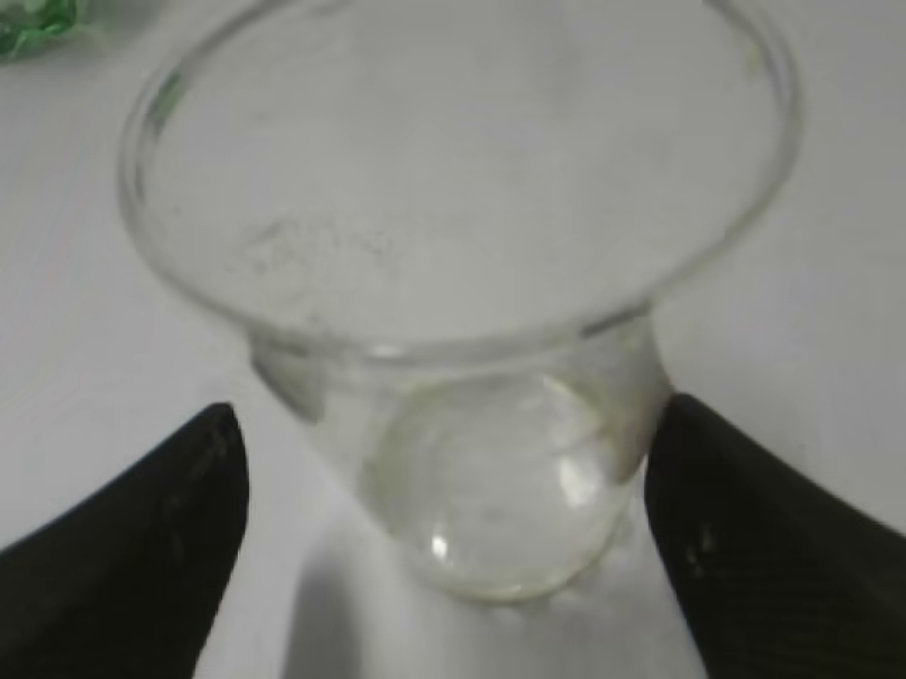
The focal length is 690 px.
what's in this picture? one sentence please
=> a clear, see-through cup with a wide rim sits between two dark gripper fingers over a pale surface, with a bit of something shiny and green in the top left corner.
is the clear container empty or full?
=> looks empty
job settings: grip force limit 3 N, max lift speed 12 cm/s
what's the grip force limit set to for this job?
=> 3 N
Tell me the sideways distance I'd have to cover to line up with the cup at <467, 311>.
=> right by 0.6 centimeters
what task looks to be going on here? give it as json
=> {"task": "grasping or placing a clear cup with the gripper"}
